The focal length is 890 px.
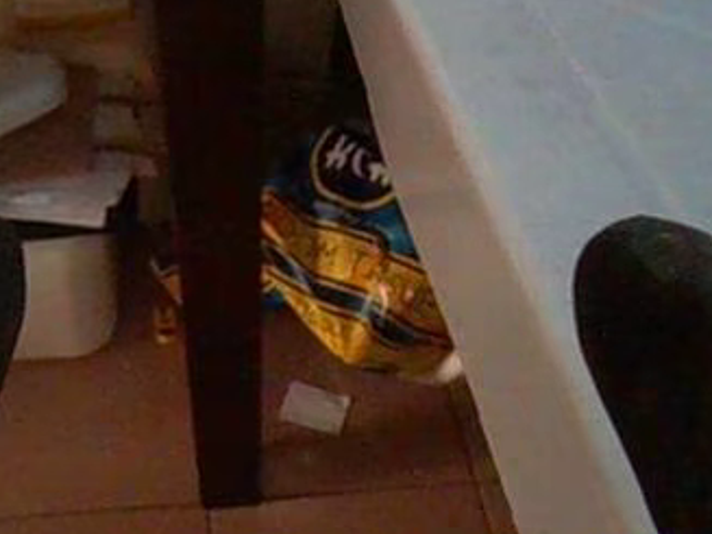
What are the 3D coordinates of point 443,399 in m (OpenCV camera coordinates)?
(0.090, 0.141, 0.974)

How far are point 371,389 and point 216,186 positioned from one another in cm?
45.8

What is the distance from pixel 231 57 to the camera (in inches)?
19.25

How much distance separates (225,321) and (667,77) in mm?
505

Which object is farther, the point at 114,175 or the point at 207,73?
the point at 114,175

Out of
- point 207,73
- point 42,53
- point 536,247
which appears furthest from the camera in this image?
point 42,53

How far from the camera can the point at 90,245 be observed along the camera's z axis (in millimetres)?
875

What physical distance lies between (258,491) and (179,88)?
1.634ft

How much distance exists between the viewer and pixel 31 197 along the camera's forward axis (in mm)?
836

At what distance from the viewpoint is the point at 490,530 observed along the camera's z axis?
891mm

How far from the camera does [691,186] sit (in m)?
0.199

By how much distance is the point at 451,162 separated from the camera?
0.209 metres

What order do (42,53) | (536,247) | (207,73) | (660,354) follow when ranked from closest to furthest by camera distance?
(660,354) → (536,247) → (207,73) → (42,53)

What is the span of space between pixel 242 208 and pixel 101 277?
1.269ft

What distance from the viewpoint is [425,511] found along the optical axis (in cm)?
89.6

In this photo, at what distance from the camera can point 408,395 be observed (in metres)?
0.974

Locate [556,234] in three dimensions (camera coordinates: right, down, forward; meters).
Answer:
(0.040, -0.007, 0.184)

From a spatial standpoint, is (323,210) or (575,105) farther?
(323,210)

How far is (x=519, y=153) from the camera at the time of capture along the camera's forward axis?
0.657ft

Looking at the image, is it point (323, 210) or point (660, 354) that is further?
point (323, 210)

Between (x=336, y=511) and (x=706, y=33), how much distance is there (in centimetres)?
71.8

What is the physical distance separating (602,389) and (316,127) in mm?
788

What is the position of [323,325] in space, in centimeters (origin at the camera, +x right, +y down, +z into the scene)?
(-3.4, 5.8, 88.8)
